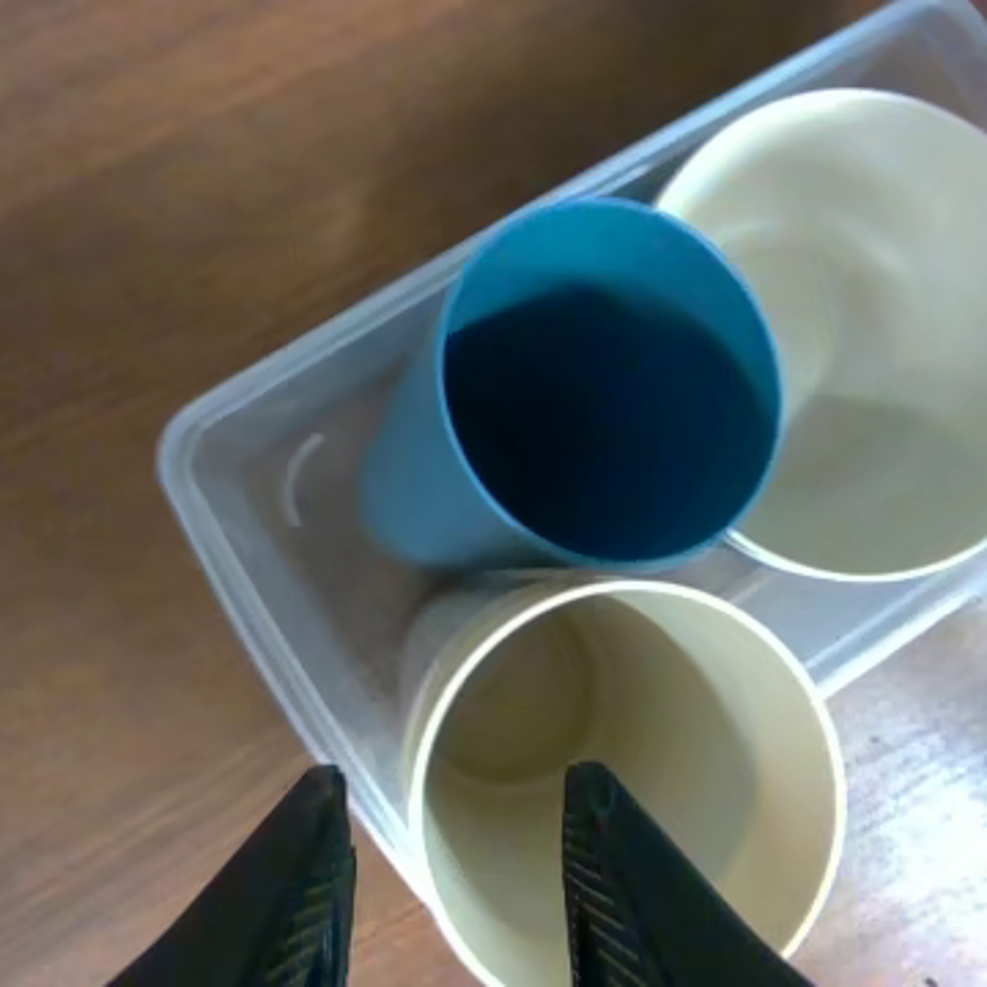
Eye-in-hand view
Relative to the TCP, is the container at pixel (922, 50) off to the right?
=> Yep
Project the fingertip-to-container at pixel (922, 50) vector onto the approach axis: how long is it?
=> 279 millimetres
